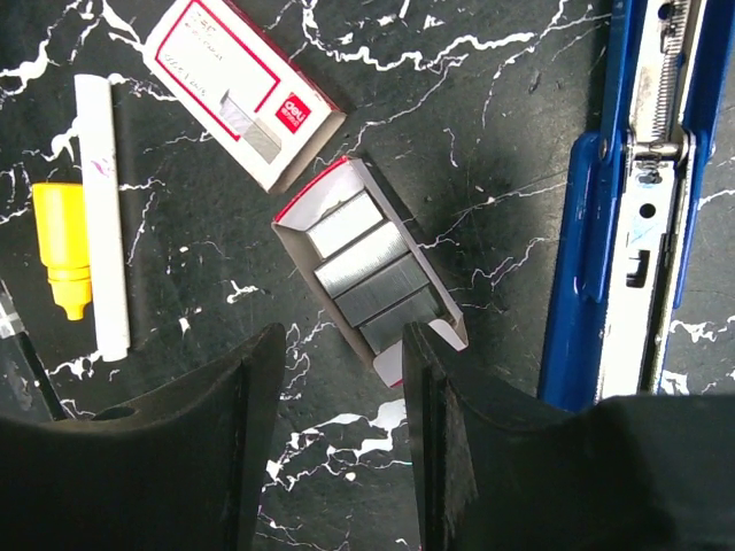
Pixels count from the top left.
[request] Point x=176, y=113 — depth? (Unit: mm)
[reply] 180
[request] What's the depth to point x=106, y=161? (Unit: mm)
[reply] 187
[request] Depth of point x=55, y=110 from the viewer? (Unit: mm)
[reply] 197
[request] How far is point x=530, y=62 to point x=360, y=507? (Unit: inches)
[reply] 7.2
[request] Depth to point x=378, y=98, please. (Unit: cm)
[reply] 15.6
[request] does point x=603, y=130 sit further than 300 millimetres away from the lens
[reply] no
